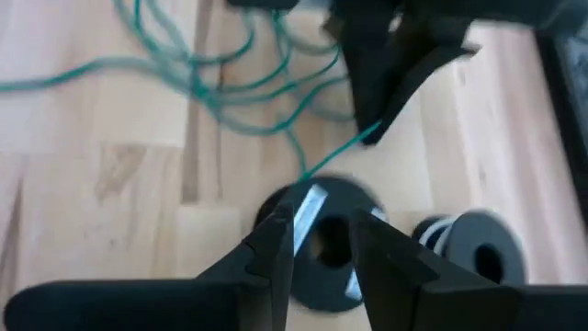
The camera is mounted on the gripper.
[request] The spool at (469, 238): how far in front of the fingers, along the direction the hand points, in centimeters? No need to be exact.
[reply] About 6 centimeters
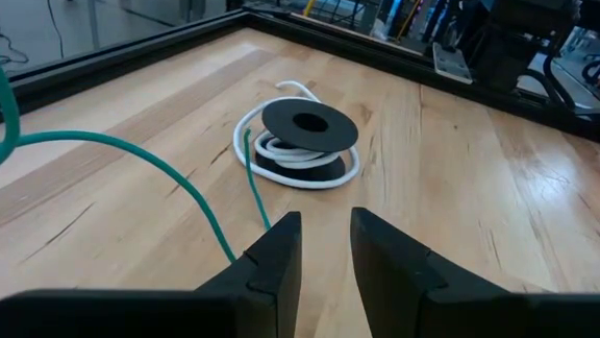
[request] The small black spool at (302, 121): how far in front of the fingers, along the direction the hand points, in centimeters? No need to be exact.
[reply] About 14 centimeters
